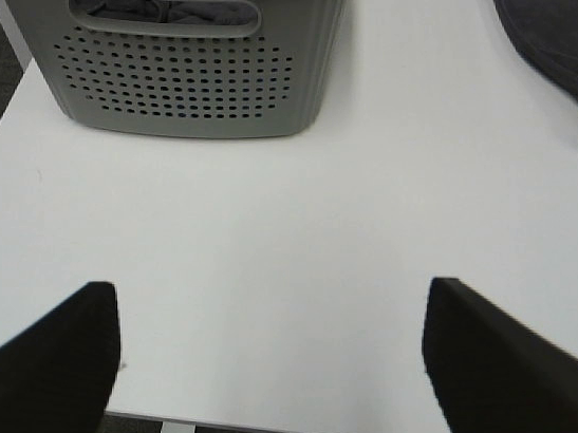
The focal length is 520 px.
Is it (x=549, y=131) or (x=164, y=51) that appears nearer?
(x=164, y=51)

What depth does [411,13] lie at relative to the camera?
557 mm

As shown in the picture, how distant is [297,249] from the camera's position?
1.318ft

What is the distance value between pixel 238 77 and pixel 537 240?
0.266 meters

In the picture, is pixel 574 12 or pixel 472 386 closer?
pixel 472 386

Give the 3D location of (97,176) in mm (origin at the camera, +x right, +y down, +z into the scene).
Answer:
(-156, -32, 421)

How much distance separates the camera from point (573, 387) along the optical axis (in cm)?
7.9

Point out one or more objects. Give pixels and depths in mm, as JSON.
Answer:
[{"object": "towel", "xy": [558, 23], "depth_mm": 558}]

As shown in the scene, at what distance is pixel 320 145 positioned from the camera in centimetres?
45.5

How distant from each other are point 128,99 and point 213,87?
0.071 metres

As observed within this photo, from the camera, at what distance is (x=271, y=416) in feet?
1.116

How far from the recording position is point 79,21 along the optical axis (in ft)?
1.065

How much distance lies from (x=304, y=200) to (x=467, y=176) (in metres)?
0.142

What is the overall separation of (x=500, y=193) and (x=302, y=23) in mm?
225

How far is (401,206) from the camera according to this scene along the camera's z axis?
1.407 feet

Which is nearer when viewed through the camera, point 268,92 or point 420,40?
point 268,92

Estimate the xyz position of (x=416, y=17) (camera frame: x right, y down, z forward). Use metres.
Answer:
(0.137, -0.213, 0.553)

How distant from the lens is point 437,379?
0.385ft
